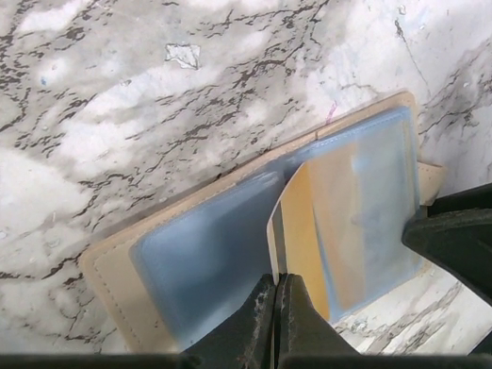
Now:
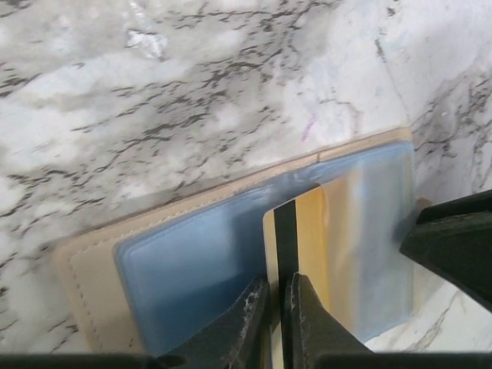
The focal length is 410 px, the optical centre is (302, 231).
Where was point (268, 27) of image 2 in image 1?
[290, 24]
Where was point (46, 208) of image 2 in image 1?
[109, 205]
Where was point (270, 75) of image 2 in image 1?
[293, 69]
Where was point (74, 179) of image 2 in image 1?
[130, 180]
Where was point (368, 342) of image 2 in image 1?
[391, 302]
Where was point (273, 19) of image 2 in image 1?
[295, 15]
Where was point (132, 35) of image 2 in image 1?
[170, 49]
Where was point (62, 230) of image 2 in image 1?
[124, 223]
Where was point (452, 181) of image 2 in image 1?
[474, 149]
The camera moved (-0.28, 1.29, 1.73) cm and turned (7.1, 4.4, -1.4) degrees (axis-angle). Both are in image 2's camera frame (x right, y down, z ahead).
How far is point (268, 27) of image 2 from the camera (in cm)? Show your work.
Same point in image 1: (290, 24)
Lens distortion: small
Corrected for the turn = (290, 24) rotated by (-7.1, -4.4, 1.4) degrees = (264, 83)
Disparity in y = 83 − 27 = 56 px
Pixels from centre = 83 − 231 = -148 px
Depth = (focal length × move down − pixels from centre × move ahead) ÷ disparity = (410 × 1.29 − (-148) × 1.73) ÷ 56 = (528.9 − (-256.04)) ÷ 56 = 784.94 ÷ 56 = 14.0 cm
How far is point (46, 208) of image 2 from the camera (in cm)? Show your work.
Same point in image 1: (109, 205)
Lens distortion: small
Corrected for the turn = (109, 205) rotated by (-7.1, -4.4, 1.4) degrees = (69, 251)
Disparity in y = 251 − 208 = 43 px
Pixels from centre = 251 − 231 = 20 px
Depth = (focal length × move down − pixels from centre × move ahead) ÷ disparity = (410 × 1.29 − 20 × 1.73) ÷ 43 = (528.9 − 34.6) ÷ 43 = 494.3 ÷ 43 = 11.5 cm
